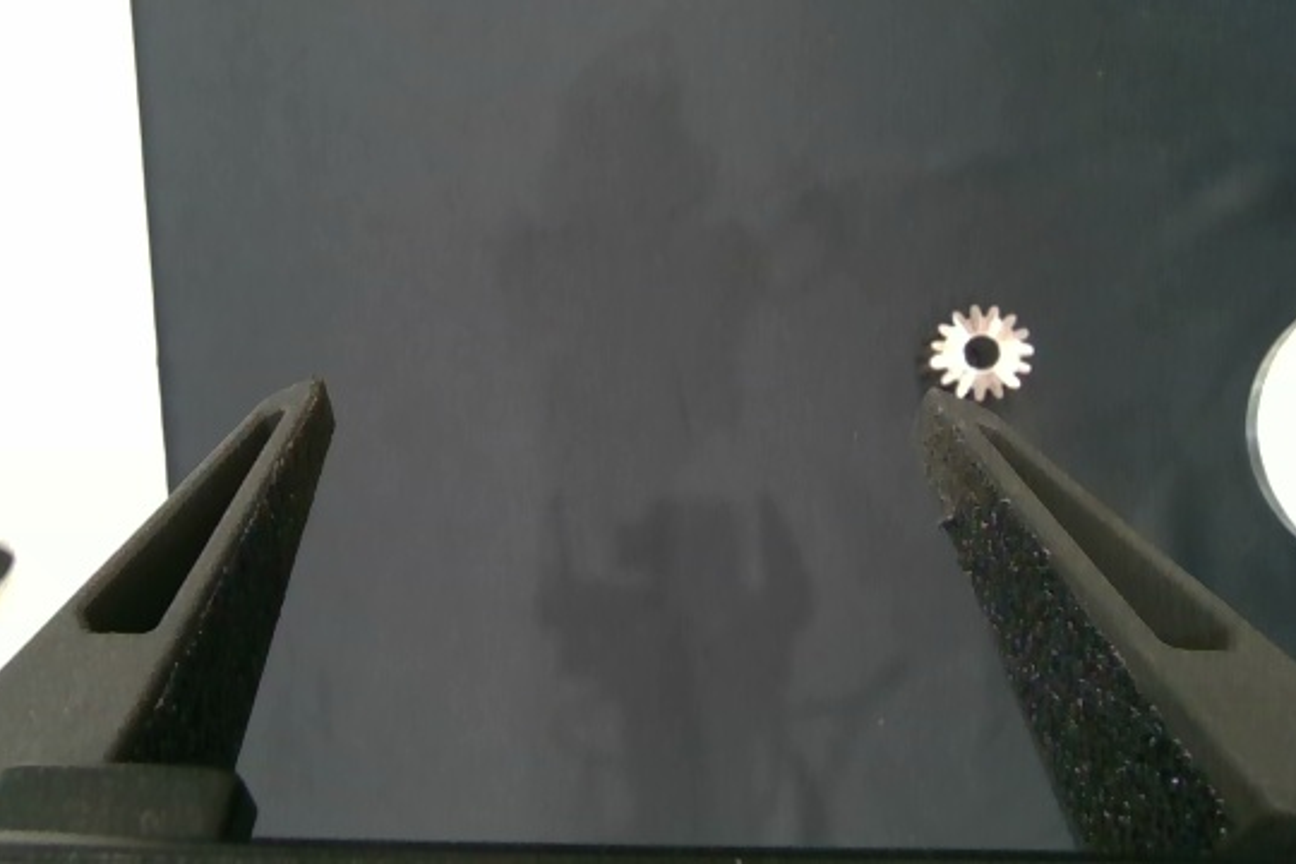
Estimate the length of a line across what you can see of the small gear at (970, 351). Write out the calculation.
Physical size ≈ 3.9 cm
Edges: (932, 346), (1024, 359)
Size in the image = sqrt((1024 - 932)^2 + (359 - 346)^2) = 93 px
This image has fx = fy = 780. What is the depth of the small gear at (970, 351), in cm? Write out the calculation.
Depth = focal length * physical size / size in the image = 780 * 3.9 / 93 = 32.7 cm
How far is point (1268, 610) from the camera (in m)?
0.34
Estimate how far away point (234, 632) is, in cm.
8.6
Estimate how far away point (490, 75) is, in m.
0.41
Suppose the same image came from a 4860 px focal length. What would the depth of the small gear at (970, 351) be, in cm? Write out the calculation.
Depth = focal length * physical size / size in the image = 4860 * 3.9 / 93 = 203.8 cm
